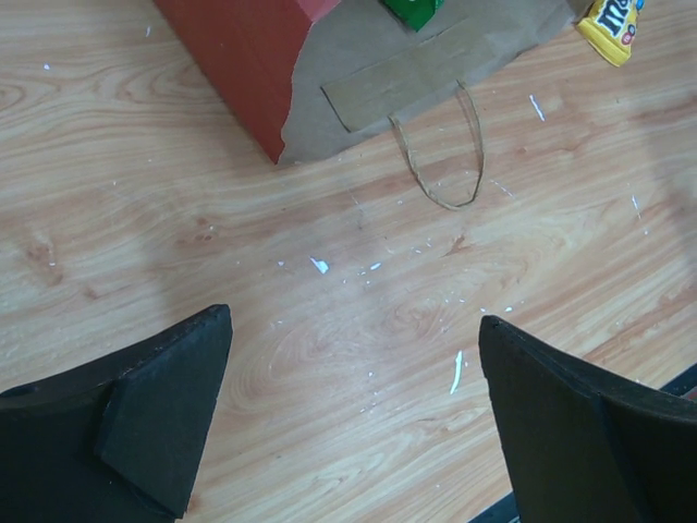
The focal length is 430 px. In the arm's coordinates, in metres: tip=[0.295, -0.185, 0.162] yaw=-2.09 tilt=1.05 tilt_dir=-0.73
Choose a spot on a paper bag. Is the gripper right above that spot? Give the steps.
Paper bag: at (313, 73)
Where the gripper would land: (280, 321)
Gap right in the image ≈ 0.014 m
Gap up in the image ≈ 0.181 m
Image right, in the arm's axes = (cos(yaw), sin(yaw)) = (cos(-2.09), sin(-2.09)) = (-0.496, -0.868)
Image up, in the arm's axes = (-sin(yaw), cos(yaw)) = (0.868, -0.496)
Move = gap right × image right + gap up × image up = 0.014 × (-0.496, -0.868) + 0.181 × (0.868, -0.496) = (0.150, -0.102) m
Target = tip + move = (0.295, -0.185) + (0.150, -0.102) = (0.445, -0.287) m
Distance to move = √(0.150² + (-0.102)²) = 0.181 m
Lined up (within 0.02 m)? 0.181 ≥ 0.02, so no
